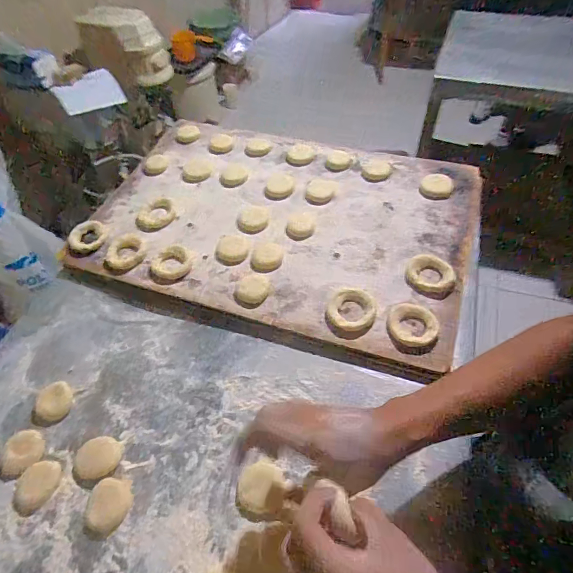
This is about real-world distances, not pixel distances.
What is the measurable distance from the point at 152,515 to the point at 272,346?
240mm

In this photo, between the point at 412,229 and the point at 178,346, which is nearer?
the point at 178,346

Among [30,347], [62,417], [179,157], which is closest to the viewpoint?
[62,417]

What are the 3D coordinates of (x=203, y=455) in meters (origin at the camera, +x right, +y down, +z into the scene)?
(-0.099, 0.201, 0.490)

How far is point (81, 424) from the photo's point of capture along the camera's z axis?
51.9 cm

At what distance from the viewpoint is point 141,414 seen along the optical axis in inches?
20.63

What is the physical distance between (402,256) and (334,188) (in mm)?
187

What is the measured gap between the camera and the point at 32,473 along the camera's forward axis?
19.16 inches

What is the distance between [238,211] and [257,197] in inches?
2.19

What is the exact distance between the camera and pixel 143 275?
637 millimetres

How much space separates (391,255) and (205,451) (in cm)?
38.8

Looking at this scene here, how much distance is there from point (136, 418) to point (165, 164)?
0.487m

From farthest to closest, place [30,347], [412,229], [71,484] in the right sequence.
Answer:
[412,229] → [30,347] → [71,484]

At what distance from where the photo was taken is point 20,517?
460mm

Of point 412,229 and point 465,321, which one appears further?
point 412,229

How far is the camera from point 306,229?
2.227 ft

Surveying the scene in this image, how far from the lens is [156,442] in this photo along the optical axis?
0.502 metres

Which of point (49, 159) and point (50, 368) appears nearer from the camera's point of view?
point (50, 368)

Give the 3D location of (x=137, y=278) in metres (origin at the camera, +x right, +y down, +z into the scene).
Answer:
(-0.230, -0.013, 0.637)

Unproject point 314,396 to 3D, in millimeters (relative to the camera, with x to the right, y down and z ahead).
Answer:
(36, 141, 529)

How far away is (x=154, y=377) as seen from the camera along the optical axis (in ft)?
1.830

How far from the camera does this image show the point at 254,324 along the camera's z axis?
585 millimetres

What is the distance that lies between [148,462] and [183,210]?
411 millimetres
